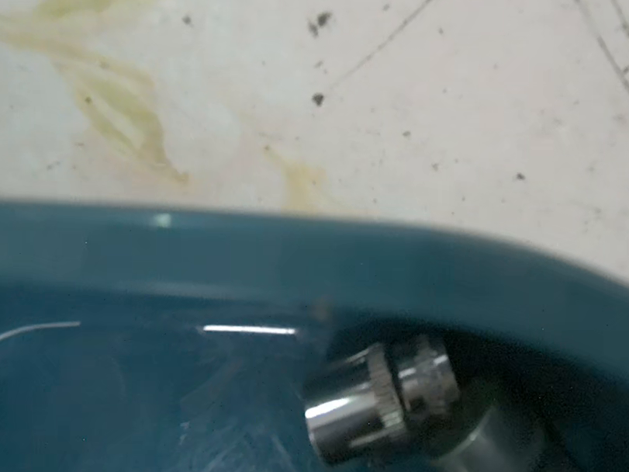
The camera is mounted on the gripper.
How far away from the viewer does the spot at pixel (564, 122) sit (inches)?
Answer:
About 3.7 in
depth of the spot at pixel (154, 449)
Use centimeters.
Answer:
About 10.7 cm
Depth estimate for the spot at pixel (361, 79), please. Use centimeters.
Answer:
About 10.2 cm
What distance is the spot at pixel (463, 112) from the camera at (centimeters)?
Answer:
About 9.8 cm
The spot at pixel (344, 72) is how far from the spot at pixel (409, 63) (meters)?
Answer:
About 0.013 m
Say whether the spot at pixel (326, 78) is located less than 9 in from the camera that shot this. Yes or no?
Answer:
Yes
